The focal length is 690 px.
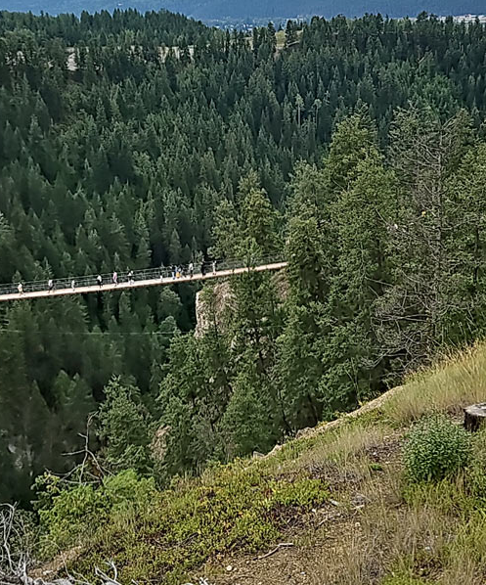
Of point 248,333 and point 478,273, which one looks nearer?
point 478,273

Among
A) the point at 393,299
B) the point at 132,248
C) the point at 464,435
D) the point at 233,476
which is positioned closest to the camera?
the point at 464,435

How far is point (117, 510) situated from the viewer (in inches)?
401

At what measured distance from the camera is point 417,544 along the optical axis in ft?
21.4

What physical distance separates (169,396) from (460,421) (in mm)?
22017

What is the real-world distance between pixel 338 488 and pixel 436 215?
1090 centimetres

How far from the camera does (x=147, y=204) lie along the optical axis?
65.1 metres

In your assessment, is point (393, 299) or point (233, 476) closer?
point (233, 476)

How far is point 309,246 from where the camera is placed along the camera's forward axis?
2301cm

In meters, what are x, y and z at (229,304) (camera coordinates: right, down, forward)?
(-0.66, 0.58, 33.38)

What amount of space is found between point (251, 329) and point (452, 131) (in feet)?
35.2

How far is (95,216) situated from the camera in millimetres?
62377

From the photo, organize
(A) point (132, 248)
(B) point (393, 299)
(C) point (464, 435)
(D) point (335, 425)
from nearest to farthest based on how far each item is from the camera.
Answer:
(C) point (464, 435), (D) point (335, 425), (B) point (393, 299), (A) point (132, 248)

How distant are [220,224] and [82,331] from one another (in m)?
12.7

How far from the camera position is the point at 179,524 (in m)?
8.33

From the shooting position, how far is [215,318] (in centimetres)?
3460

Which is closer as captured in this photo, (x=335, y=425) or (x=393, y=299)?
(x=335, y=425)

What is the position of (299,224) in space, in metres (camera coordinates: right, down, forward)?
(1.89, -2.28, 23.22)

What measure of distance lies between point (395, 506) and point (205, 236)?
5776cm

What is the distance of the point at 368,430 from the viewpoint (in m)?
10.1

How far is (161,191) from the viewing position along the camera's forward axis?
6830 cm

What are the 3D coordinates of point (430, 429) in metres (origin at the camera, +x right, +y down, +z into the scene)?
(2.08, 1.52, 7.79)

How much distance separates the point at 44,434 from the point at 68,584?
3789 centimetres
